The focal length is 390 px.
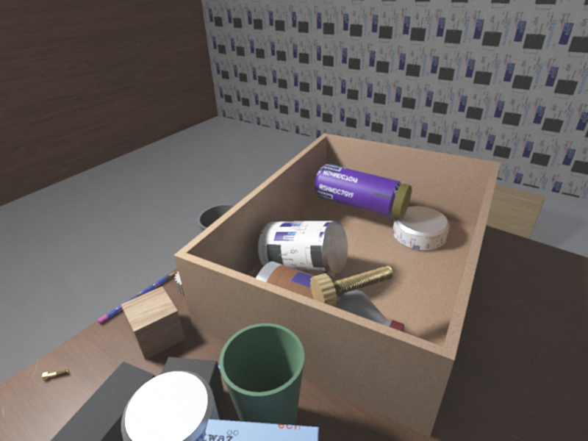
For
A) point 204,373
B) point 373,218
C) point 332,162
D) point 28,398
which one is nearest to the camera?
point 204,373

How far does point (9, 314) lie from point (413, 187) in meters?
1.913

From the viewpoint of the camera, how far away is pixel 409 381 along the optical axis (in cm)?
34.8

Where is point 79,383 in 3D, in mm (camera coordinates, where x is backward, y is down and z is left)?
(-438, 185, 243)

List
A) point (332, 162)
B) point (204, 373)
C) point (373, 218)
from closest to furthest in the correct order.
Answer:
1. point (204, 373)
2. point (373, 218)
3. point (332, 162)

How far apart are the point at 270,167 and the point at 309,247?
2.470 m

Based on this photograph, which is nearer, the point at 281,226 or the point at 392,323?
the point at 392,323

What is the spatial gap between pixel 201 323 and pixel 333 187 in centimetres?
29.6

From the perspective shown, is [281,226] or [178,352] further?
[281,226]

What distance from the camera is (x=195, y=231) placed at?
7.388ft

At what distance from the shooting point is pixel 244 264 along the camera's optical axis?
22.00 inches

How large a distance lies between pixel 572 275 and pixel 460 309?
32.1 centimetres

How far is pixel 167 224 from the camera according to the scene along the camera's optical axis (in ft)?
7.608

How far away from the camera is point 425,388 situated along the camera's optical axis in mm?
343

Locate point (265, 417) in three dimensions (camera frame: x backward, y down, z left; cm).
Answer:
(-32.2, 16.4, 2.4)

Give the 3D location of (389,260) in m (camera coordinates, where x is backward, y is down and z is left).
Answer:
(-0.592, 0.062, -0.146)

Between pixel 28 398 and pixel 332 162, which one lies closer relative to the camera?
pixel 28 398

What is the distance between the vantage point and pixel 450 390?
1.363ft

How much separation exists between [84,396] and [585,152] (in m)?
2.763

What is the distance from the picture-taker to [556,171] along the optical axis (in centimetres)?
241.8

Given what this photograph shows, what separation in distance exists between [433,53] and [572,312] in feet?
7.869

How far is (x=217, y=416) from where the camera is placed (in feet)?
0.976

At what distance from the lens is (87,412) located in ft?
1.165
